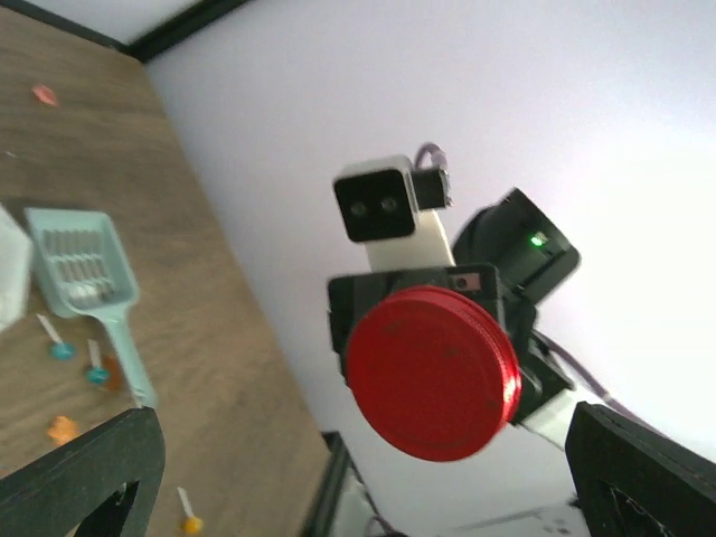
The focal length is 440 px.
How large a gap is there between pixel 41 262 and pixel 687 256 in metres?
0.818

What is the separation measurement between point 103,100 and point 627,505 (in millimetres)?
655

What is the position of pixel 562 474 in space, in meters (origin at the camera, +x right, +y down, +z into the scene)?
(0.357, 0.362, 0.777)

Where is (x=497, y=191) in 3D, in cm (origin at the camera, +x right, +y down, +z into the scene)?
(20.9, -12.5, 67.7)

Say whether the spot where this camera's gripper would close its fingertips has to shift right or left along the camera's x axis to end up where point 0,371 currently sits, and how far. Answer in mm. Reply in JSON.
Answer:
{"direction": "left", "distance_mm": 264}

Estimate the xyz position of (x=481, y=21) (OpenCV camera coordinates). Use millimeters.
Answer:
(173, -365, 632)

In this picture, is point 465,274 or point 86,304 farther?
point 86,304

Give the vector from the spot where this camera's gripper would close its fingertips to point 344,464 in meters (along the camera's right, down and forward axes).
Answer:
(-0.034, 0.310, 0.687)

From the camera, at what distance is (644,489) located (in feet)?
0.229

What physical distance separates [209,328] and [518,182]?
1.631 ft

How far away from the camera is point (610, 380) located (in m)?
0.720

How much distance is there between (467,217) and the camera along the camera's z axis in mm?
693

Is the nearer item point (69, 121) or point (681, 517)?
point (681, 517)

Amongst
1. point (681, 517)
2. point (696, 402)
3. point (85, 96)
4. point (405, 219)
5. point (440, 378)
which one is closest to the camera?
point (681, 517)

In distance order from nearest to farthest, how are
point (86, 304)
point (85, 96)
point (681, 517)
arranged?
point (681, 517) → point (86, 304) → point (85, 96)

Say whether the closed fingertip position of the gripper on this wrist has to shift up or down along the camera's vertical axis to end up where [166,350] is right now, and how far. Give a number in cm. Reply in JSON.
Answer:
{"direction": "down", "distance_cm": 5.2}

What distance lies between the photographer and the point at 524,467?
78.4 cm

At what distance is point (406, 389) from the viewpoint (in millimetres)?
160

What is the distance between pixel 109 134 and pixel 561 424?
58.2 centimetres

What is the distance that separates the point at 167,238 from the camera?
0.563m

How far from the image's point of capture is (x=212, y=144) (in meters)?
0.724

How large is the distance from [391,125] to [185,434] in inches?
20.16

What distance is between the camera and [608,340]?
70.5 centimetres

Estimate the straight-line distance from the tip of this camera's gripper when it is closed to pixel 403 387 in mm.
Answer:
67

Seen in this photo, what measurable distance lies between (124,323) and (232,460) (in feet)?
0.693

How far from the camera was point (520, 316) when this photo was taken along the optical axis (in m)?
0.322

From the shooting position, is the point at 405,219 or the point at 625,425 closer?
the point at 625,425
